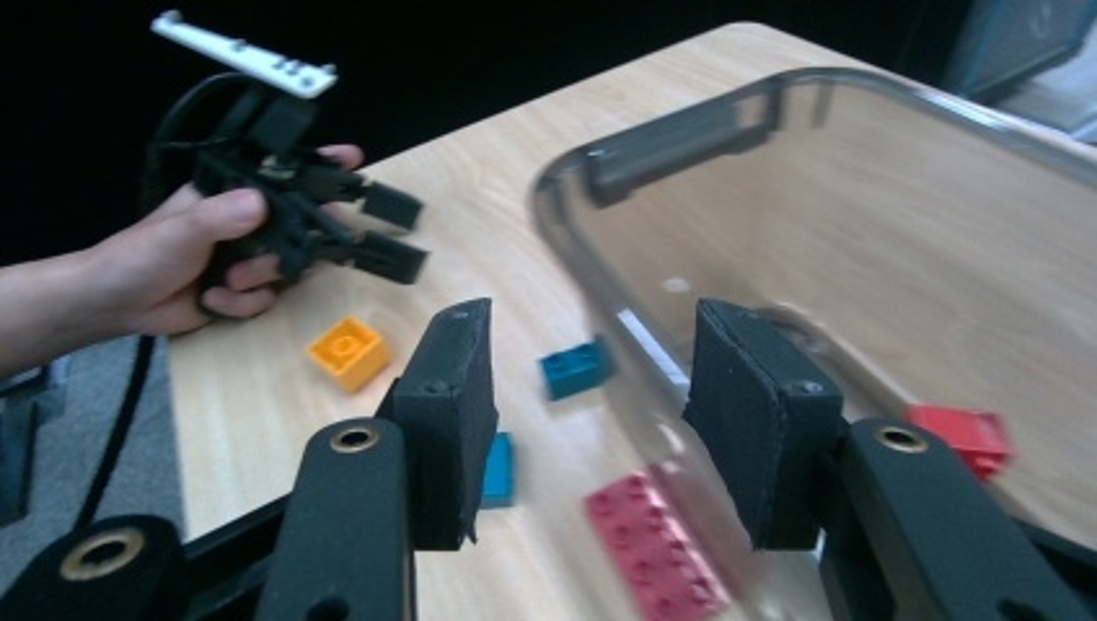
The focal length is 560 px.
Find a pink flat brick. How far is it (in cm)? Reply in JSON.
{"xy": [648, 531], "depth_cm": 23.5}
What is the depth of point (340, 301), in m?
0.370
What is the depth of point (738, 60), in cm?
52.6
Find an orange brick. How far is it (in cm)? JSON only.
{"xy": [347, 350], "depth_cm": 32.0}
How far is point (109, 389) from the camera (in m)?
1.224
